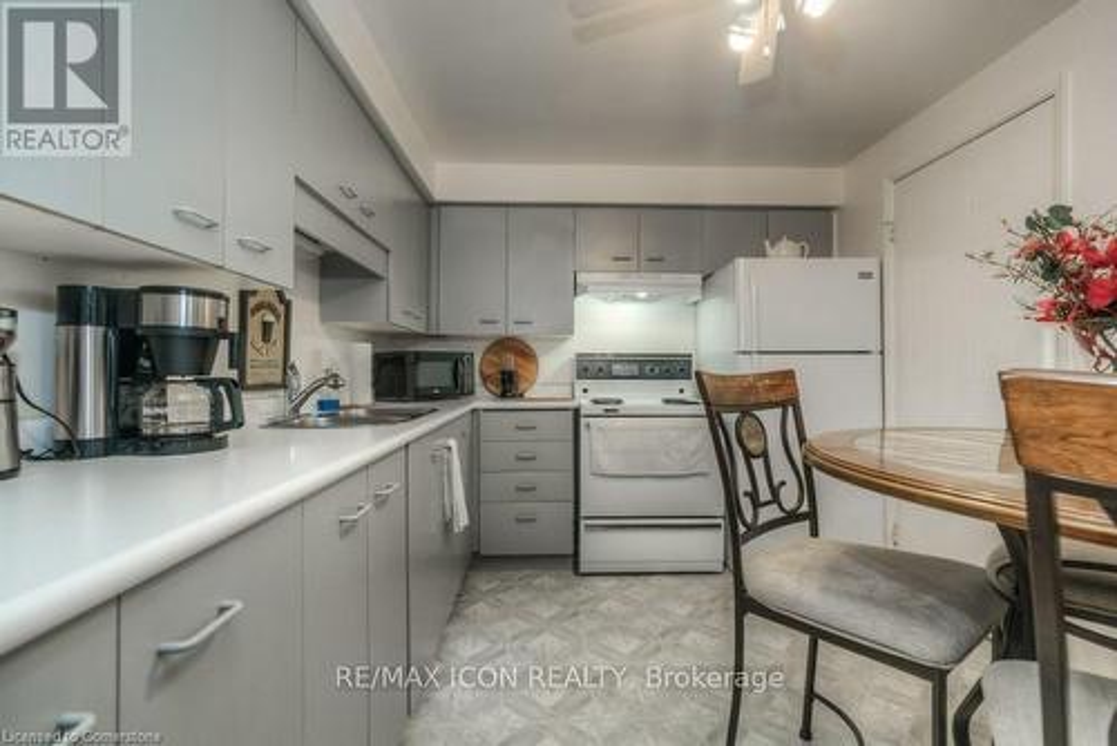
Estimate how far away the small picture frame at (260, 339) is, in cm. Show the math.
Edge pixels: (265, 287), (263, 390)
Real span: about 36.2 cm
Span in pixels = sqrt((265 - 263)^2 + (390 - 287)^2) = 103 px
Focal length: about 480 px
Depth = focal length * real span / span in pixels = 480 * 36.2 / 103 = 168.7 cm
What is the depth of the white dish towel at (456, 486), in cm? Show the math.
Edge pixels: (449, 438), (461, 533)
Real span: about 34.7 cm
Span in pixels = sqrt((461 - 449)^2 + (533 - 438)^2) = 96 px
Depth = focal length * real span / span in pixels = 480 * 34.7 / 96 = 173.5 cm
